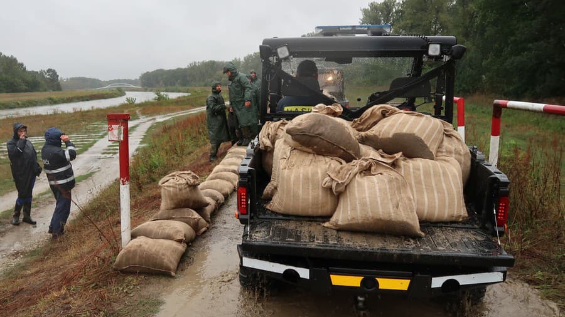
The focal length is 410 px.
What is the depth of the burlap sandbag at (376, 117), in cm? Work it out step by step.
Edges: (353, 128), (392, 106)
Real size ≈ 35.9 cm
Size in pixels = √((392 − 353)² + (128 − 106)²) = 45 px
Depth = focal length × real size ÷ size in pixels = 410 × 35.9 ÷ 45 = 327.1 cm
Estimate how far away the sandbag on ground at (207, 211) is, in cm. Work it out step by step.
Edges: (213, 199), (202, 217)
Real size ≈ 23.6 cm
Size in pixels = √((213 − 202)² + (217 − 199)²) = 21 px
Depth = focal length × real size ÷ size in pixels = 410 × 23.6 ÷ 21 = 460.8 cm
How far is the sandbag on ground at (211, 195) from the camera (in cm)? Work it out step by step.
Edges: (202, 190), (223, 203)
Real size ≈ 31.2 cm
Size in pixels = √((223 − 202)² + (203 − 190)²) = 25 px
Depth = focal length × real size ÷ size in pixels = 410 × 31.2 ÷ 25 = 511.7 cm
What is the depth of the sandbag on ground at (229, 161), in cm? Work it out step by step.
Edges: (221, 161), (241, 162)
Real size ≈ 30.9 cm
Size in pixels = √((241 − 221)² + (162 − 161)²) = 20 px
Depth = focal length × real size ÷ size in pixels = 410 × 30.9 ÷ 20 = 633.5 cm
